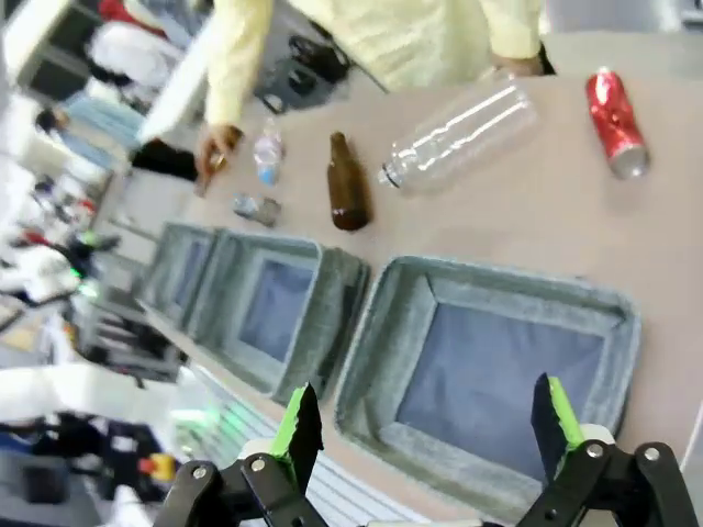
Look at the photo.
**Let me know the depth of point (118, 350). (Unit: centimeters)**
It's roughly 223.7 centimeters from the lens.

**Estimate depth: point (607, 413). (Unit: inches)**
Looks like 11.7 inches.

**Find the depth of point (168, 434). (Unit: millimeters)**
I'd say 883 millimeters.

